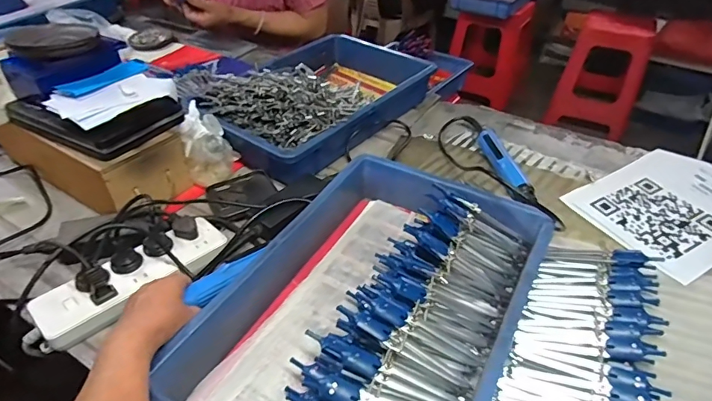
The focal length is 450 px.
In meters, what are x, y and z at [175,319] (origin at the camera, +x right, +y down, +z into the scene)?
(-0.174, 0.116, 0.429)

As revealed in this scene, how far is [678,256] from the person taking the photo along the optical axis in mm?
621

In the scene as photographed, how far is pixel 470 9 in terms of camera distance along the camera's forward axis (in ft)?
7.08

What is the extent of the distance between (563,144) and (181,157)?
0.69 meters

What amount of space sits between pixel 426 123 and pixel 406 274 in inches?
19.47

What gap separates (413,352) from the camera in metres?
0.44

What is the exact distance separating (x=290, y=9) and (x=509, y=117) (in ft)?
2.32

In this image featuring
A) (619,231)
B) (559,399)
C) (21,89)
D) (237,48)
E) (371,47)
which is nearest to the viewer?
(559,399)

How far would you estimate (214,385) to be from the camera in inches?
18.36

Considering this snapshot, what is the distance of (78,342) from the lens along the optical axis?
51.6 cm

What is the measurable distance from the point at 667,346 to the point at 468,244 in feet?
0.83

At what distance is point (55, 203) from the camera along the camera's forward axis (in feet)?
2.39

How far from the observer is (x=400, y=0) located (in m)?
2.35

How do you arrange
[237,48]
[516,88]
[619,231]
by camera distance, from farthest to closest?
[516,88] → [237,48] → [619,231]

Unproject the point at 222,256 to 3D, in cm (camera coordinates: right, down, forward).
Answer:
(-18.2, 7.7, 60.9)

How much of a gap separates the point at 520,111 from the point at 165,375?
245.2 cm

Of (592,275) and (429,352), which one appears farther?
(592,275)

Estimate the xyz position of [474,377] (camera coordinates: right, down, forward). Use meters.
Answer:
(0.125, 0.187, 0.457)

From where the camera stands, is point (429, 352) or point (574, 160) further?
point (574, 160)

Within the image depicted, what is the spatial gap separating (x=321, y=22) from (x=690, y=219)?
1019 millimetres

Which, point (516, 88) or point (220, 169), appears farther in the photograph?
point (516, 88)

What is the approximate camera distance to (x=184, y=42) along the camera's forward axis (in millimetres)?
1288

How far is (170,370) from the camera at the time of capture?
440 millimetres
